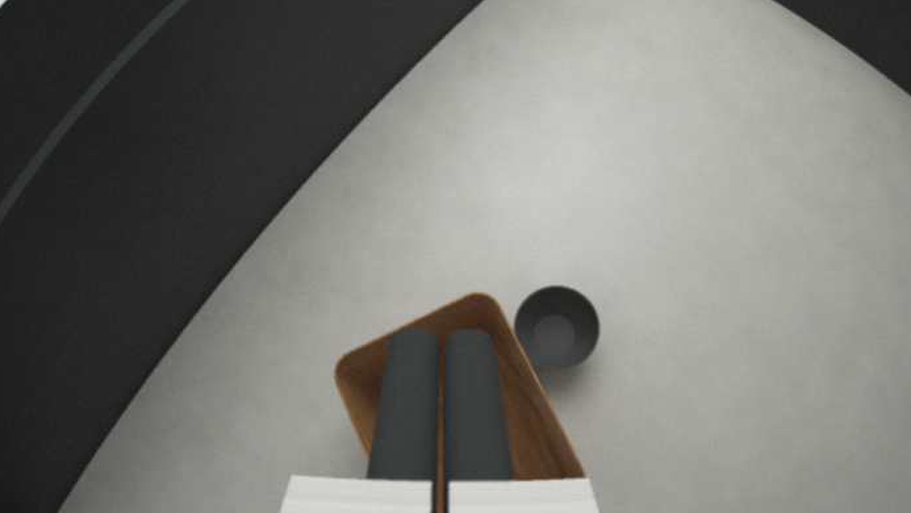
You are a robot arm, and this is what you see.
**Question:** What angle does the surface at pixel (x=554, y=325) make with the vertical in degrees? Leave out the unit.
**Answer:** 90

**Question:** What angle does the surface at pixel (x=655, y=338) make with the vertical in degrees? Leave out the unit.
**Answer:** 90

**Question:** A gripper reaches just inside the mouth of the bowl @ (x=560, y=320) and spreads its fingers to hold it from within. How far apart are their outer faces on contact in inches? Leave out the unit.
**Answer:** 3.6

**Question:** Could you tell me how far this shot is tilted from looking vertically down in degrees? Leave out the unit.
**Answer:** 21

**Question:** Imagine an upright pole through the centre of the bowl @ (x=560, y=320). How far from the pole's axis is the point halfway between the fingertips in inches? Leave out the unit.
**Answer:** 4.5

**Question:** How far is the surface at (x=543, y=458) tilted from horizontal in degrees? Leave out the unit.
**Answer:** 0

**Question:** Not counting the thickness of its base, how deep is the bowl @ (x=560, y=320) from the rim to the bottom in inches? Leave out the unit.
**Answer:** 1.7

